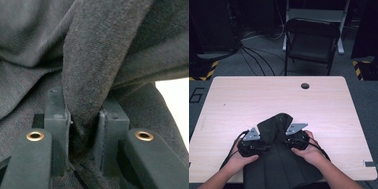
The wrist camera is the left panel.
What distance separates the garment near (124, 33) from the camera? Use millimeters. approximately 63 millimeters
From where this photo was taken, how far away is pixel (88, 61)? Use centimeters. approximately 7 centimeters
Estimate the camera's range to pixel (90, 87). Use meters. approximately 0.08 meters
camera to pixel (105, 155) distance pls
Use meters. approximately 0.08 meters
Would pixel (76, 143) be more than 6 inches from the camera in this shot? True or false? false
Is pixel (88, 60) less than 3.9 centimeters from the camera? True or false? false
